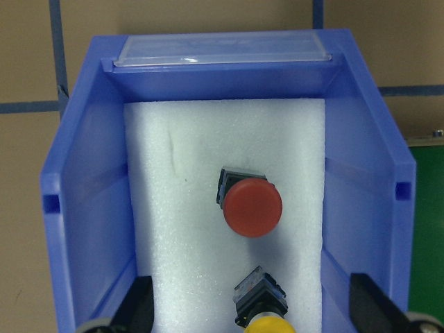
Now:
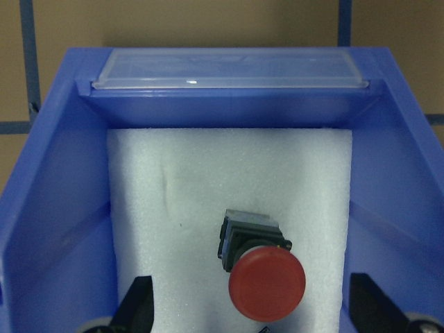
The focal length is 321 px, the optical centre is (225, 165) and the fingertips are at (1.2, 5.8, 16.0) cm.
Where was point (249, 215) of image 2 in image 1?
[241, 169]
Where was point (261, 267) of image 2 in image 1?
[247, 192]
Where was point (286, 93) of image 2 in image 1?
[266, 65]
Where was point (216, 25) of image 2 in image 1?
[211, 15]
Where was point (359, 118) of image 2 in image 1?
[329, 88]
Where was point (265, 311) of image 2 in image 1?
[250, 226]
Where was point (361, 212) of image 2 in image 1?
[334, 164]
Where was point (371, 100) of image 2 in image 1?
[335, 71]
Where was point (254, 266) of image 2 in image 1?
[242, 192]
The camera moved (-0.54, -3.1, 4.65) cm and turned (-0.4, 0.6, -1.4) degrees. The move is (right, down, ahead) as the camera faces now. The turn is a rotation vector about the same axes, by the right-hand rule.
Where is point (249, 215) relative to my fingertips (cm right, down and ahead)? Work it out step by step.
Match in image 1: (241, 169)
Lens distortion: small
Corrected for the turn = (241, 169) rotated by (0.4, -0.6, 1.4) degrees = (238, 167)
Parallax in y = 167 − 215 = -48 px
Pixels from centre = 167 − 165 = 2 px
Depth = (focal length × move down − pixels from centre × move ahead) / parallax = (321 × (-3.1) − 2 × 4.65) / (-48) = (-995.1 − 9.3) / (-48) = -1004.4 / (-48) = 20.9 cm
Right of the camera = (x − centre x) × depth / focal length = (249 − 225) × 20.9 / 321 = 1.6 cm
Down from the camera = (y − centre y) × depth / focal length = (215 − 165) × 20.9 / 321 = 3.3 cm
Offset = (right, down, depth) − fingertips = (1.6, 3.3, 20.9) − (1.2, 5.8, 16.0) = (0.4, -2.5, 4.9) cm
Would the fingertips close on that exact spot? no
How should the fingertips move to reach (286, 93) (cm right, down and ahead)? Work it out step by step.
Match in image 1: (266, 65)
Lens distortion: small
Corrected for the turn = (266, 65) rotated by (0.4, -0.6, 1.4) degrees = (265, 64)
Parallax in y = 64 − 93 = -29 px
Pixels from centre = 64 − 165 = -101 px
Depth = (focal length × move down − pixels from centre × move ahead) / parallax = (321 × (-3.1) − (-101) × 4.65) / (-29) = (-995.1 − (-469.65)) / (-29) = -525.45 / (-29) = 18.1 cm
Right of the camera = (x − centre x) × depth / focal length = (286 − 225) × 18.1 / 321 = 3.4 cm
Down from the camera = (y − centre y) × depth / focal length = (93 − 165) × 18.1 / 321 = -4.1 cm
Offset = (right, down, depth) − fingertips = (3.4, -4.1, 18.1) − (1.2, 5.8, 16.0) = (2.2, -9.9, 2.1) cm
Would the fingertips close on that exact spot? no
